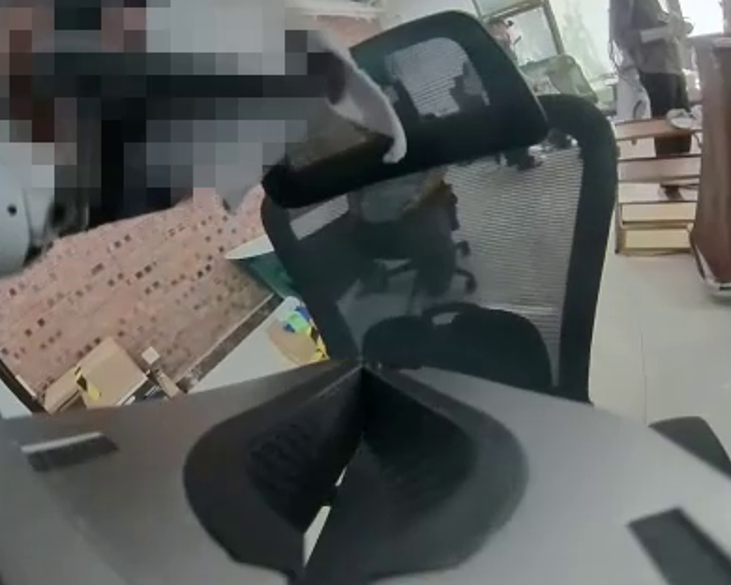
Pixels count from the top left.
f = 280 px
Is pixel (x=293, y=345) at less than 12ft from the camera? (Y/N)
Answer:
Y.
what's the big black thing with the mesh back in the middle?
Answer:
It's an office chair with a headrest.
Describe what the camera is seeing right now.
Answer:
It's an indoor room, tilted in the frame, with the dark gripper fingers and a grey surface at the bottom. A black mesh-backed piece of furniture fills the middle, with a brick wall and cardboard on the left. Someone is standing at the top right near some wooden steps or shelves, and the top left corner is pixelated.
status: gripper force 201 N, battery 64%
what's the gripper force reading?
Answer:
The gripper force is 201 N.
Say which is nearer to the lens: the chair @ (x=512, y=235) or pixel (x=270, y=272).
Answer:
chair @ (x=512, y=235)
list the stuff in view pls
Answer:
There's a black office chair, a brick wall, cardboard, wooden steps or shelves, a standing person, a pale floor and the gripper's fingers.
